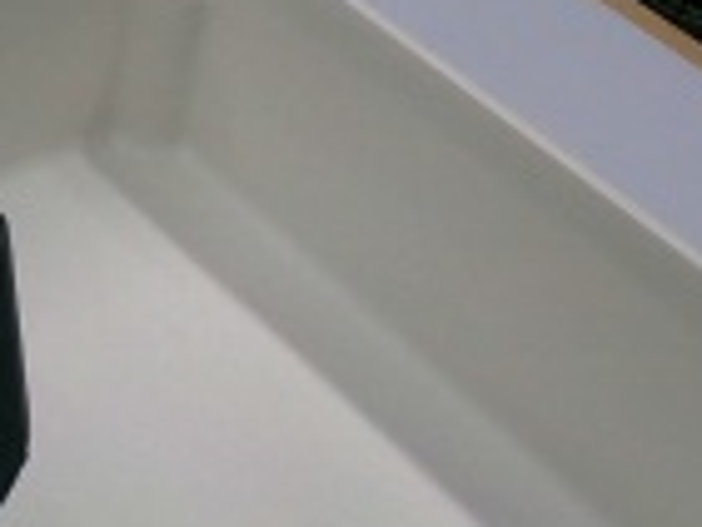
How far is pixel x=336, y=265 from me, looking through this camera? around 313 millimetres
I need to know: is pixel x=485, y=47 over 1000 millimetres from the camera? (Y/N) N
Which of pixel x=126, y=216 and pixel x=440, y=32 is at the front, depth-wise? pixel x=126, y=216
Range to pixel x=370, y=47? around 278 millimetres
